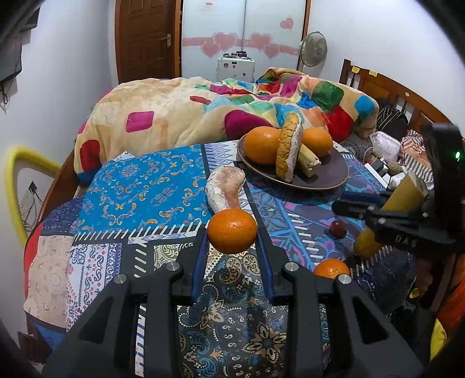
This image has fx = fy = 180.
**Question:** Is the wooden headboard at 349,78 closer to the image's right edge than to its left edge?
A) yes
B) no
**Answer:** A)

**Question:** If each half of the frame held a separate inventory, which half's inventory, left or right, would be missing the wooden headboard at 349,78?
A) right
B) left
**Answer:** B)

